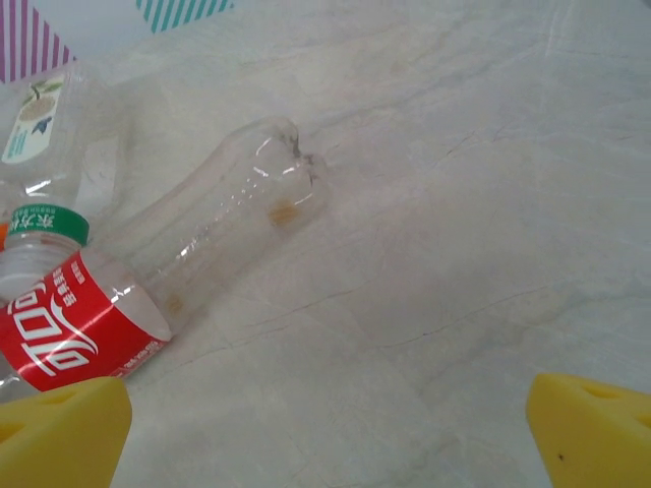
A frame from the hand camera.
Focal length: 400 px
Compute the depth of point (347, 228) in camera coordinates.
approximately 22.7 centimetres
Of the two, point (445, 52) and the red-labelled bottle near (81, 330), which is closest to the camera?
the red-labelled bottle near (81, 330)
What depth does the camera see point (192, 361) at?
approximately 20.8 centimetres
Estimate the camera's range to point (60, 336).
approximately 16.5 centimetres
